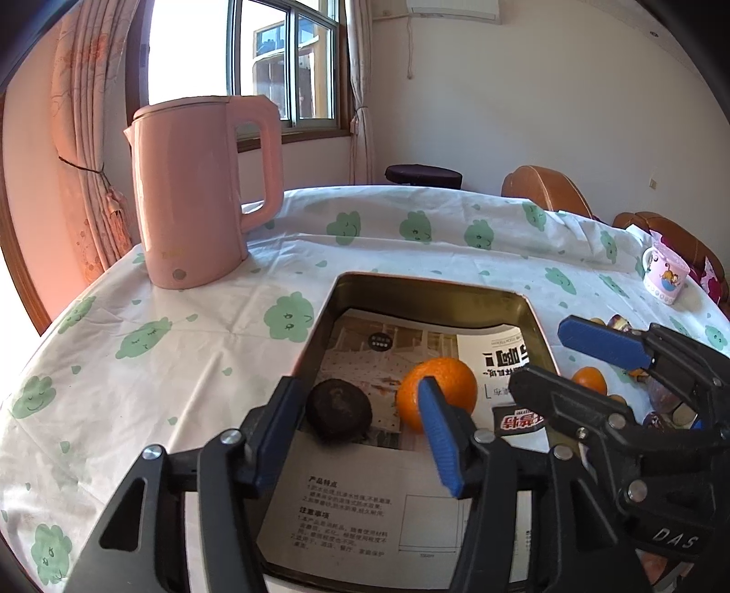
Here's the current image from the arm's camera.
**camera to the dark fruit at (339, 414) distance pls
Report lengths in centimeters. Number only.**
13.9

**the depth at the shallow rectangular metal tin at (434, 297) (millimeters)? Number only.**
211

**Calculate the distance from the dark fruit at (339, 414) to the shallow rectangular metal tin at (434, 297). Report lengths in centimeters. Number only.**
12.0

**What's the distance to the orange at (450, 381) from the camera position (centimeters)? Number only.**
14.3

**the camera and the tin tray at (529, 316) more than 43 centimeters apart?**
No.

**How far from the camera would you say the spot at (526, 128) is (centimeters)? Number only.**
165.4

